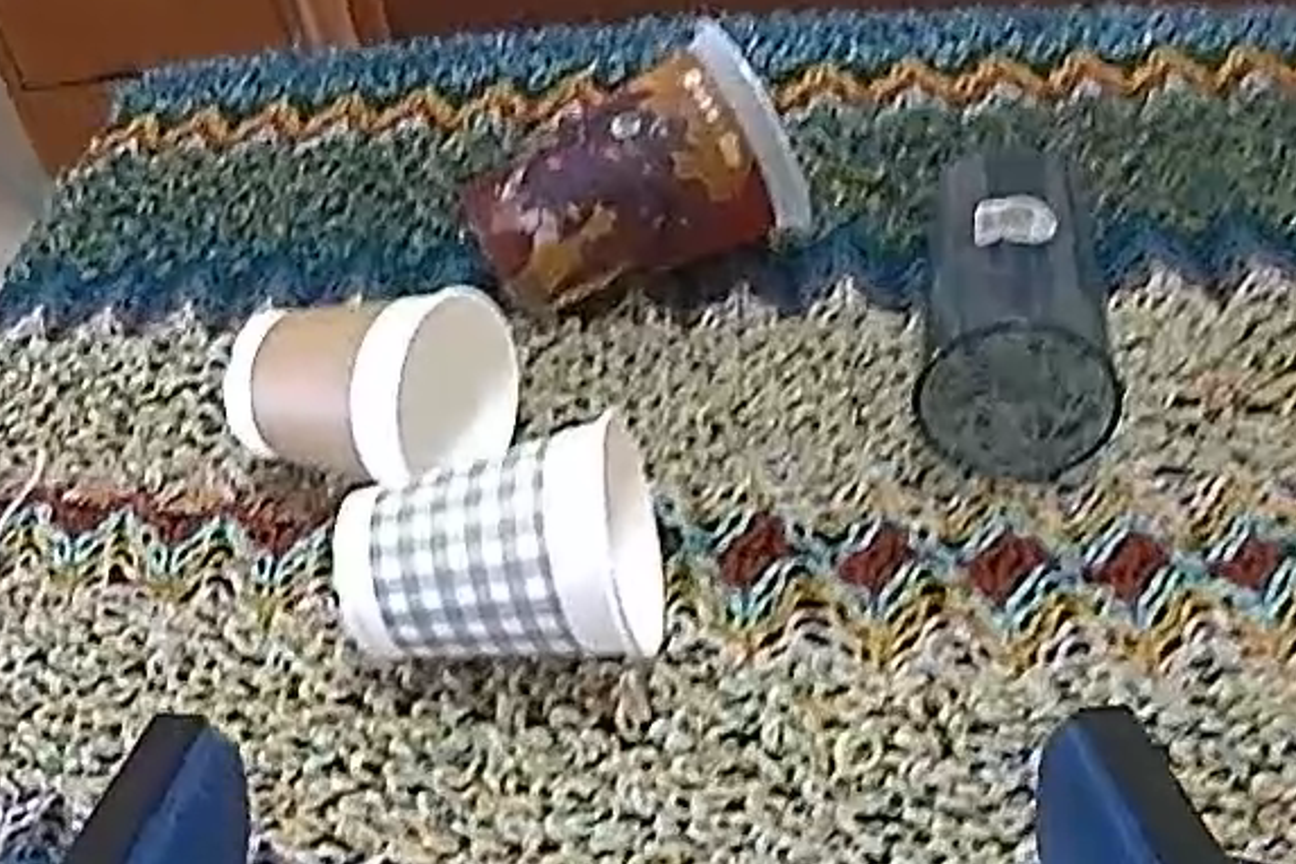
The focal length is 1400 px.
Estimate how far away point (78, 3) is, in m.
1.531
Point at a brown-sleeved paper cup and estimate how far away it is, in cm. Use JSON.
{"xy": [670, 173], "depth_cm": 50.1}
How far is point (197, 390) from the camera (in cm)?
53.7
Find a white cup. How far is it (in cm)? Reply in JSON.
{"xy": [532, 550], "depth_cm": 38.2}
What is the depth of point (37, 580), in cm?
47.8
